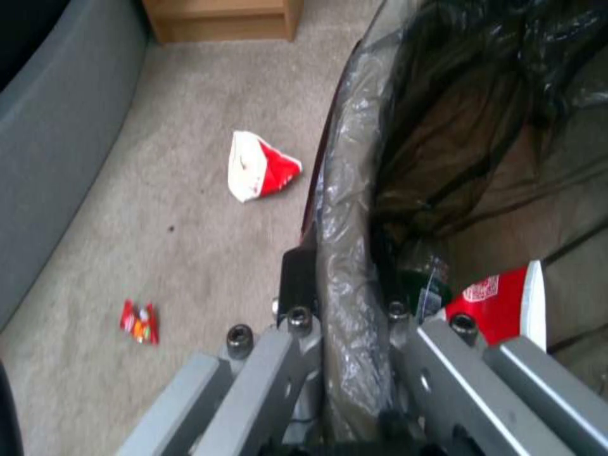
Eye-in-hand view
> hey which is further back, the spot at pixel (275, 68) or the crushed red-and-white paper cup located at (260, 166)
spot at pixel (275, 68)
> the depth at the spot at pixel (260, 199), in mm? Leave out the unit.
638
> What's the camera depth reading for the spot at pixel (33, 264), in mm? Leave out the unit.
571
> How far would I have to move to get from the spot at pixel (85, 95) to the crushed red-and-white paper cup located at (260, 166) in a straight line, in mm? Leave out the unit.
384
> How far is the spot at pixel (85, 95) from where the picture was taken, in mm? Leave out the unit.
632
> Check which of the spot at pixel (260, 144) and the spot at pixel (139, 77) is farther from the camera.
spot at pixel (139, 77)
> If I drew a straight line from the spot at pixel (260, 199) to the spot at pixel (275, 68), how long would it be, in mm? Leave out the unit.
329
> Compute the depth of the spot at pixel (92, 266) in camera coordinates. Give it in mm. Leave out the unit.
600
